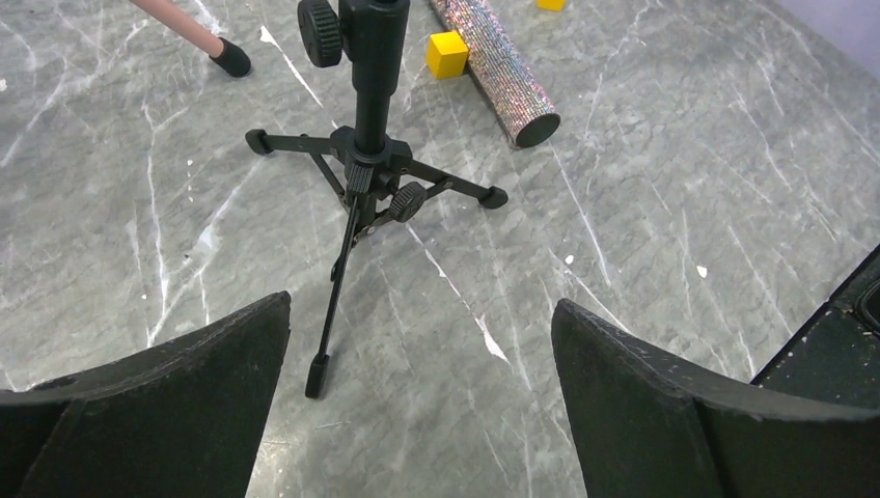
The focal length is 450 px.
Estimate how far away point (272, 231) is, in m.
0.281
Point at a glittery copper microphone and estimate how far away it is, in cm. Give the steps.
Position in the image: (521, 103)
Endpoints: (475, 77), (518, 52)
Size in the image = √((518 - 475)² + (77 - 52)²) = 50 px
Real size ≈ 3.8 cm
Distance from the camera = focal length · real size / size in the image = 450 · 3.8 / 50 = 34.2 cm
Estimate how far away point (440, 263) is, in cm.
29.4
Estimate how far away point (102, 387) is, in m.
0.071
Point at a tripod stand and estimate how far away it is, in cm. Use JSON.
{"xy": [364, 33], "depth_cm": 15.5}
